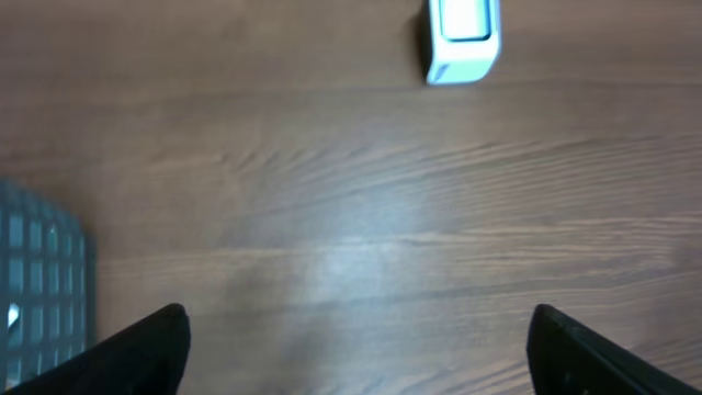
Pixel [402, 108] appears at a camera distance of 50.1cm.
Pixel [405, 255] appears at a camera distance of 44.9cm.
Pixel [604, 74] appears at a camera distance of 55.6cm.
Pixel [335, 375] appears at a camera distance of 40.6cm.
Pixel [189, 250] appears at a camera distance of 42.3cm.
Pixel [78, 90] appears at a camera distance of 45.7cm.
